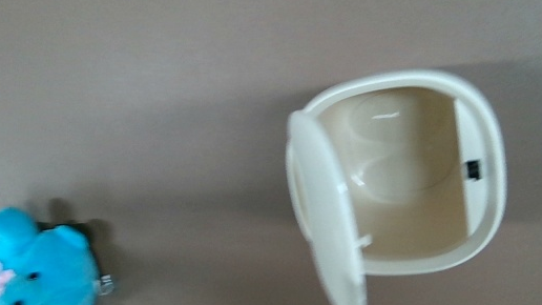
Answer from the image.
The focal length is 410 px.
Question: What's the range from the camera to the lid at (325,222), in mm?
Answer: 221

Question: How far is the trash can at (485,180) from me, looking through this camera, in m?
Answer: 0.237

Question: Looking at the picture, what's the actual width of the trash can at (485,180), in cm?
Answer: 13.5

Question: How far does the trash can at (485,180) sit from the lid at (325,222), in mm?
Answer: 100

